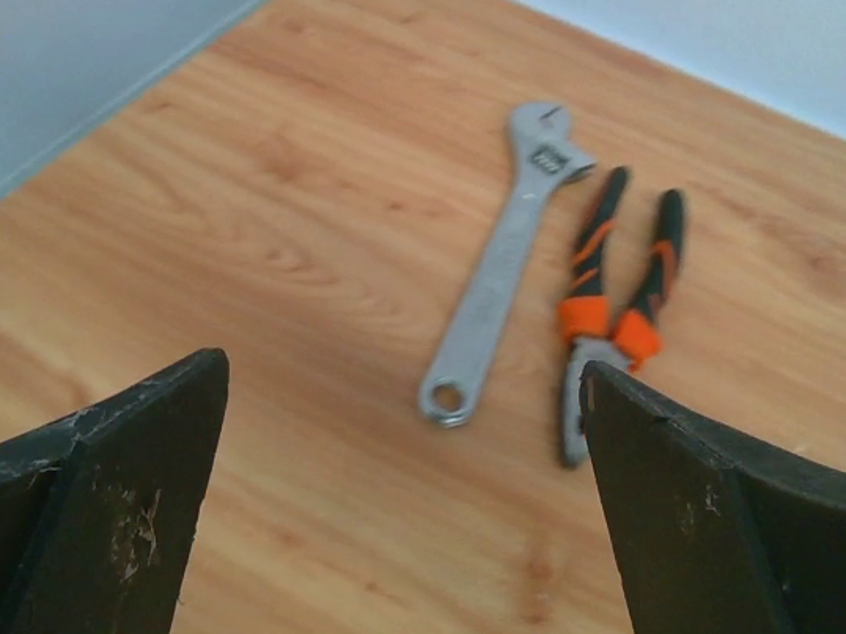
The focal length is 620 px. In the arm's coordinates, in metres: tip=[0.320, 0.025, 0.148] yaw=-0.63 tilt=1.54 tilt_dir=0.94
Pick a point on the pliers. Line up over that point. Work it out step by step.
Pliers: pixel (631, 345)
Going straight down, the gripper lands at: (359, 534)
Gap right in the picture ≈ 0.128 m
Gap up in the picture ≈ 0.094 m
Picture right, in the arm's axes = (cos(yaw), sin(yaw)) = (cos(-0.63), sin(-0.63)) = (0.808, -0.589)
Picture up, in the arm's axes = (-sin(yaw), cos(yaw)) = (0.589, 0.808)
Move = gap right · picture right + gap up · picture up = 0.128 · (0.808, -0.589) + 0.094 · (0.589, 0.808) = (0.159, 0.001) m
Target = tip + move = (0.320, 0.025) + (0.159, 0.001) = (0.479, 0.026) m
Length of the move = √(0.159² + 0.001²) = 0.159 m
Lined up to begin with (within 0.02 m)? 0.159 ≥ 0.02, so no
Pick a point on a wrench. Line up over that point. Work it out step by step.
Wrench: pixel (549, 162)
Going straight down, the gripper lands at: (359, 534)
Gap right in the picture ≈ 0.103 m
Gap up in the picture ≈ 0.227 m
Picture right, in the arm's axes = (cos(yaw), sin(yaw)) = (cos(-0.63), sin(-0.63)) = (0.808, -0.589)
Picture up, in the arm's axes = (-sin(yaw), cos(yaw)) = (0.589, 0.808)
Move = gap right · picture right + gap up · picture up = 0.103 · (0.808, -0.589) + 0.227 · (0.589, 0.808) = (0.217, 0.123) m
Target = tip + move = (0.320, 0.025) + (0.217, 0.123) = (0.537, 0.148) m
Length of the move = √(0.217² + 0.123²) = 0.249 m
Lined up to begin with (within 0.02 m)? 0.249 ≥ 0.02, so no
